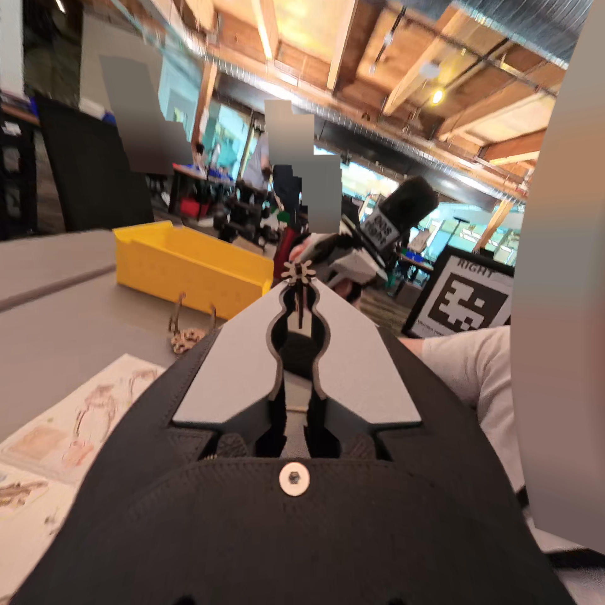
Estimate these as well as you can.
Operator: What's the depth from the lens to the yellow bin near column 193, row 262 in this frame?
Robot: I'd estimate 46.7 cm.
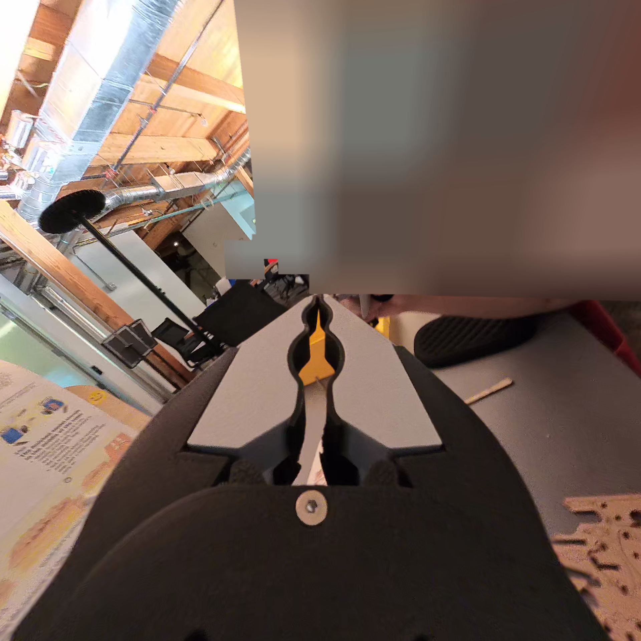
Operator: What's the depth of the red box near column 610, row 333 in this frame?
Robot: I'd estimate 72.3 cm.
